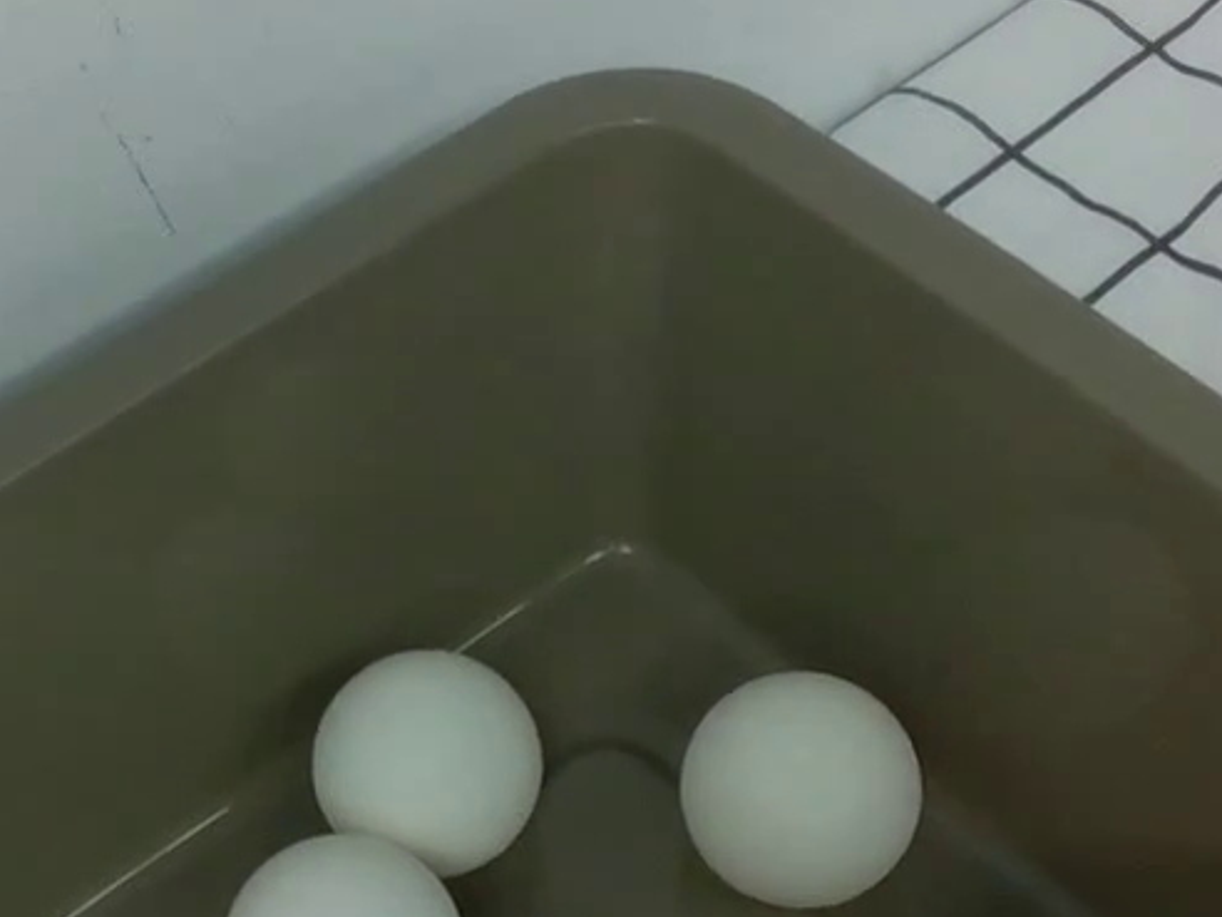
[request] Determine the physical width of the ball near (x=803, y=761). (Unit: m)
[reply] 0.040 meters
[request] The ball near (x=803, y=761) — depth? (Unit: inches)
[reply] 14.6 inches
